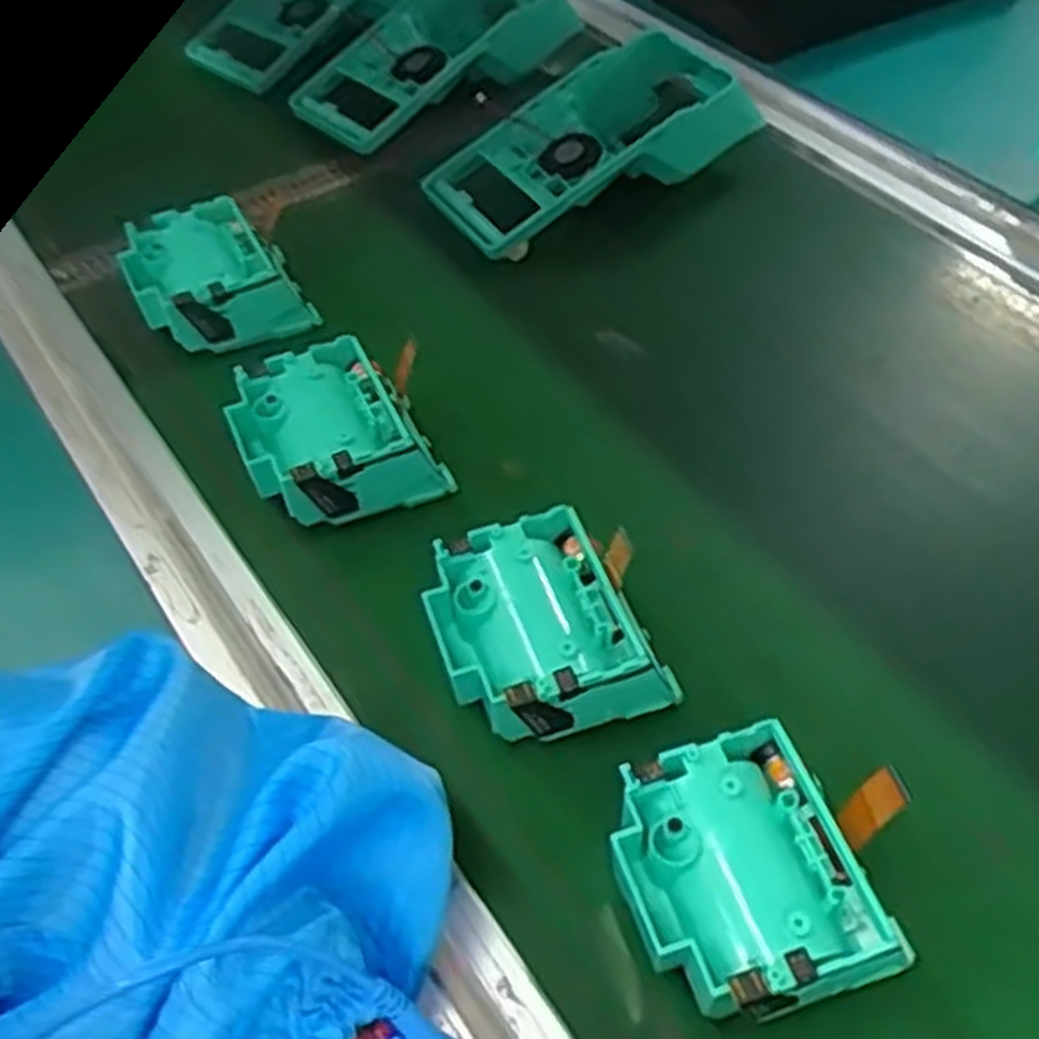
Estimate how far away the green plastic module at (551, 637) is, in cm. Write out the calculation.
Opposite edges: (496, 523), (567, 737)
Real size ≈ 8.3 cm
Apparent size = √((567 − 496)² + (737 − 523)²) = 225 px
Focal length ≈ 1030 px
Depth = focal length × real size ÷ apparent size = 1030 × 8.3 ÷ 225 = 38.0 cm
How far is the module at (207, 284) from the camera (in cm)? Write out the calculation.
Opposite edges: (136, 304), (282, 255)
Real size ≈ 8.0 cm
Apparent size = √((282 − 136)² + (304 − 255)²) = 154 px
Depth = focal length × real size ÷ apparent size = 1030 × 8.0 ÷ 154 = 53.5 cm
